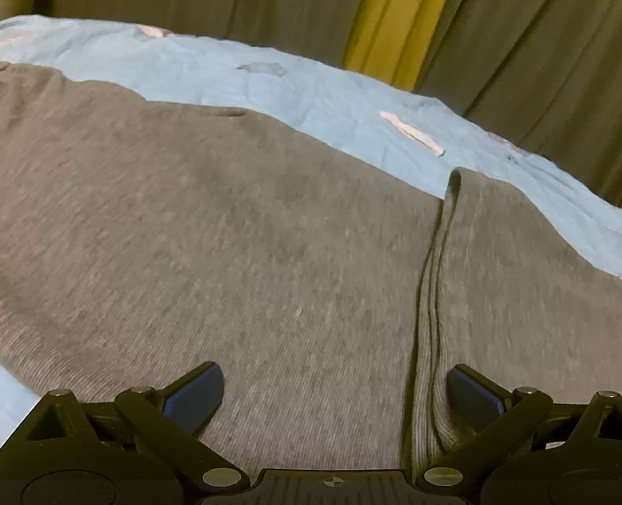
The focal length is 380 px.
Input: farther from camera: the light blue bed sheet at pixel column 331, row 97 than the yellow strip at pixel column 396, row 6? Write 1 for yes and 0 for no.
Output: 0
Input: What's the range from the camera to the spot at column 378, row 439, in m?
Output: 0.136 m
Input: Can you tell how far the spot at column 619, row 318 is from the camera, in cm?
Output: 22.9 cm
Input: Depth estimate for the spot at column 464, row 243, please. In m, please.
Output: 0.215 m
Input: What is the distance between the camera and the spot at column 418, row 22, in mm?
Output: 924 mm
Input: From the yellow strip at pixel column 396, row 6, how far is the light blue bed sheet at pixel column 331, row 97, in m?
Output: 0.771 m
